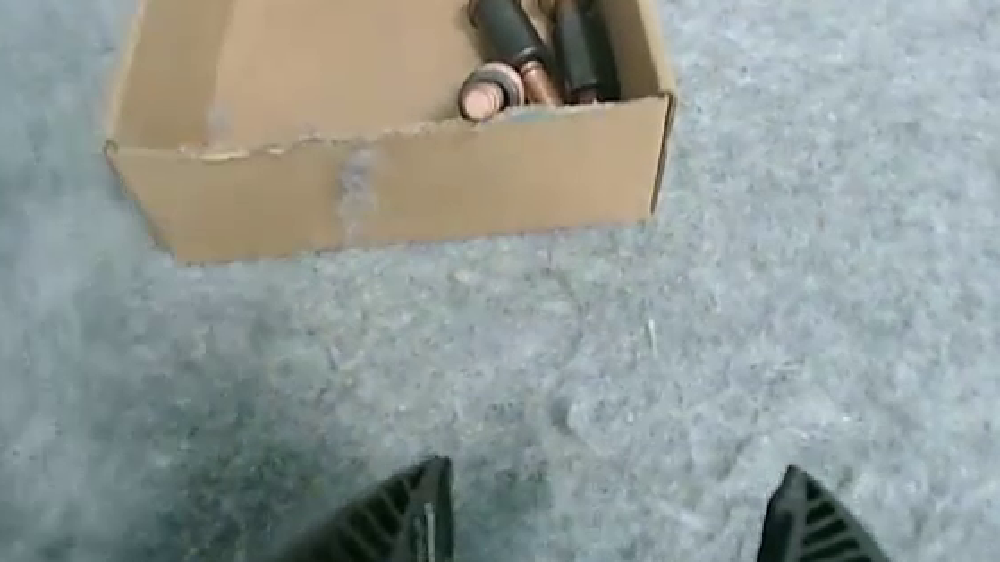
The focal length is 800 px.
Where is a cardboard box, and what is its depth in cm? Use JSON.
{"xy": [303, 47], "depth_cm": 30.0}
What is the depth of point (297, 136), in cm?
27.6
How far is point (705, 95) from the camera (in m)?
0.281
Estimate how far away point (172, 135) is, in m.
0.248
